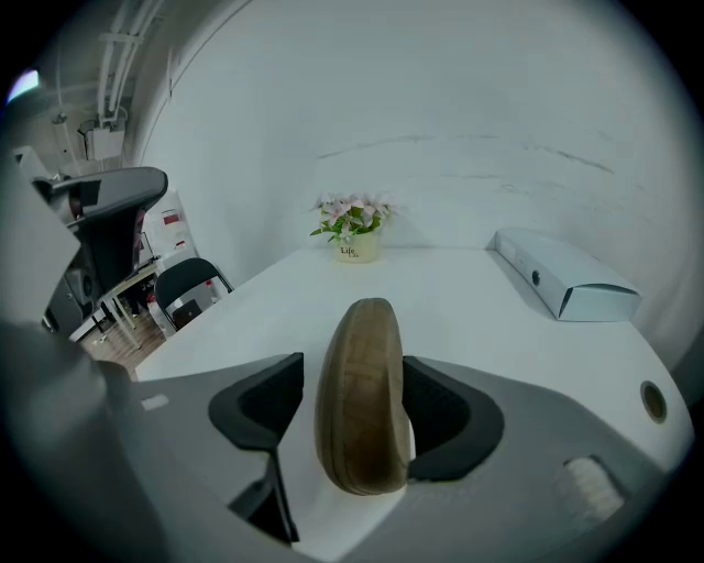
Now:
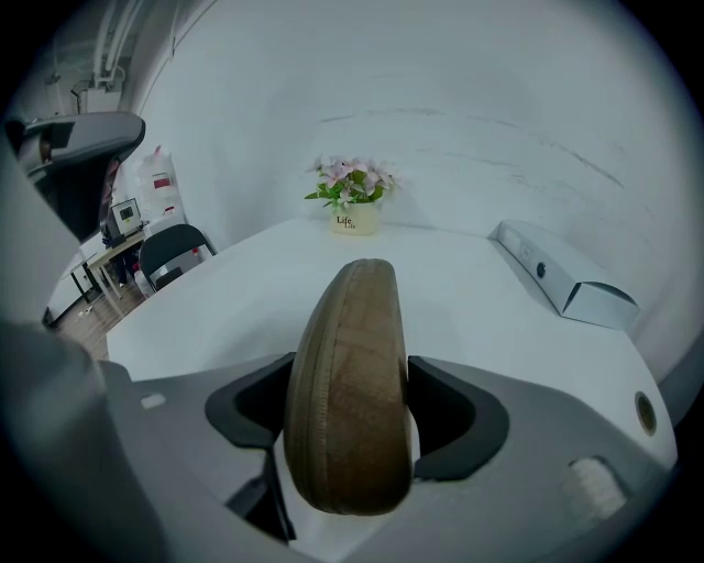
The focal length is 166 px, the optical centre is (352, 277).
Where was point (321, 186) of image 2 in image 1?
[324, 223]
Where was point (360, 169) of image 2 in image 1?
[357, 206]
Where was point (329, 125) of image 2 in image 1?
[325, 161]
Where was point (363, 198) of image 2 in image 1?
[363, 229]
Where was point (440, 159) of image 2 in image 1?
[430, 182]
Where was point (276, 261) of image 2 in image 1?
[290, 295]
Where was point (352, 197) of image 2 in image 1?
[353, 230]
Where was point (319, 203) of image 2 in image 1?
[323, 238]
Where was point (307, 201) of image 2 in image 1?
[312, 236]
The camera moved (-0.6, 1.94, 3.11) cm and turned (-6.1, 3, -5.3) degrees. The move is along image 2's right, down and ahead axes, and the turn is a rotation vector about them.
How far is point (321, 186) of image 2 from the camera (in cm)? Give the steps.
Match in image 1: (324, 223)
Lens distortion: too large to triangulate
Depth ≈ 32.2 cm
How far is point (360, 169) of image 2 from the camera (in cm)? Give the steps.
Match in image 1: (357, 206)
Lens distortion: too large to triangulate
Depth ≈ 27.8 cm
